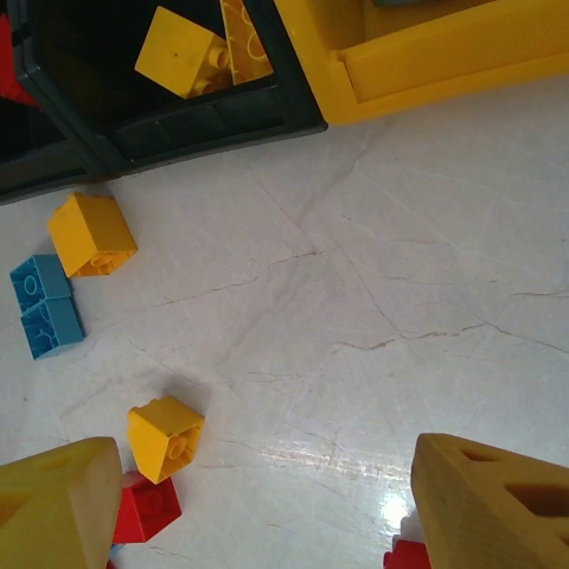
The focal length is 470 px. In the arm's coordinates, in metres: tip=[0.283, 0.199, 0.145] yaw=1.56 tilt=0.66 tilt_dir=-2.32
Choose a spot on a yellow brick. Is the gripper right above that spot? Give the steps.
Yellow brick: at (90, 234)
Going straight down, the gripper lands at: (411, 354)
Offset right in the image ≈ -0.170 m
Offset up in the image ≈ 0.060 m
Image right, in the arm's axes = (cos(yaw), sin(yaw)) = (cos(1.56), sin(1.56)) = (0.011, 1.000)
Image up, in the arm's axes = (-sin(yaw), cos(yaw)) = (-1.000, 0.011)
Move = offset right · image right + offset up · image up = -0.170 · (0.011, 1.000) + 0.060 · (-1.000, 0.011) = (-0.062, -0.169) m
Target = tip + move = (0.283, 0.199) + (-0.062, -0.169) = (0.221, 0.030) m
Distance to move = √((-0.062)² + (-0.169)²) = 0.180 m
Lined up (within 0.02 m)? 0.180 ≥ 0.02, so no
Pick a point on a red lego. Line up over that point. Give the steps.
Red lego: at (148, 509)
Going straight down, the gripper lands at: (411, 354)
Offset right in the image ≈ -0.145 m
Offset up in the image ≈ -0.100 m
Image right, in the arm's axes = (cos(yaw), sin(yaw)) = (cos(1.56), sin(1.56)) = (0.011, 1.000)
Image up, in the arm's axes = (-sin(yaw), cos(yaw)) = (-1.000, 0.011)
Move = offset right · image right + offset up · image up = -0.145 · (0.011, 1.000) + (-0.100) · (-1.000, 0.011) = (0.098, -0.146) m
Target = tip + move = (0.283, 0.199) + (0.098, -0.146) = (0.381, 0.053) m
Distance to move = √(0.098² + (-0.146)²) = 0.176 m
Lined up before the move (within 0.02 m)? 0.176 ≥ 0.02, so no
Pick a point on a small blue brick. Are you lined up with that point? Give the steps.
Small blue brick: at (51, 323)
Going straight down, the gripper lands at: (411, 354)
Offset right in the image ≈ -0.222 m
Offset up in the image ≈ 0.006 m
Image right, in the arm's axes = (cos(yaw), sin(yaw)) = (cos(1.56), sin(1.56)) = (0.011, 1.000)
Image up, in the arm's axes = (-sin(yaw), cos(yaw)) = (-1.000, 0.011)
Move = offset right · image right + offset up · image up = -0.222 · (0.011, 1.000) + 0.006 · (-1.000, 0.011) = (-0.008, -0.222) m
Target = tip + move = (0.283, 0.199) + (-0.008, -0.222) = (0.275, -0.023) m
Distance to move = √((-0.008)² + (-0.222)²) = 0.222 m
Lined up (within 0.02 m)? 0.222 ≥ 0.02, so no
